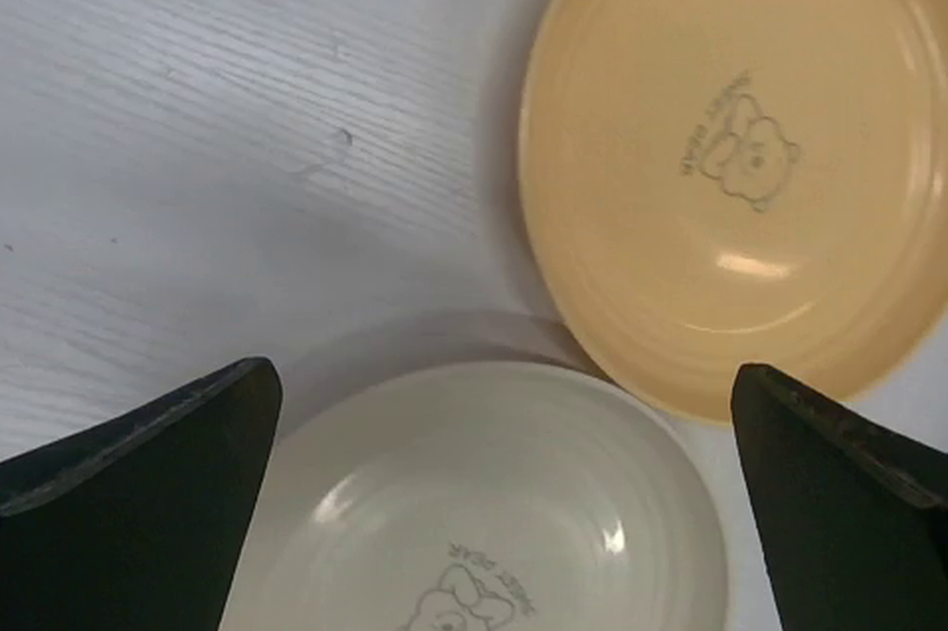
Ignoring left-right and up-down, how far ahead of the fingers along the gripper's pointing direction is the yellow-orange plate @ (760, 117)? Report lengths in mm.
Looks like 147 millimetres.
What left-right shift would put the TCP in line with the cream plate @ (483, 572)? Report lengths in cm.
My estimate is 1.3 centimetres left.
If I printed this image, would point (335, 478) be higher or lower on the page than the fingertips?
Point (335, 478) is lower in the image.
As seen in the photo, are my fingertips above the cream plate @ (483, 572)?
Yes.
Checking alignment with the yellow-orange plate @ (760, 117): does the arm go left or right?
Right!
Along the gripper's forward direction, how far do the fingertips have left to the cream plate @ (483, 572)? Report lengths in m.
The cream plate @ (483, 572) is 0.014 metres ahead.
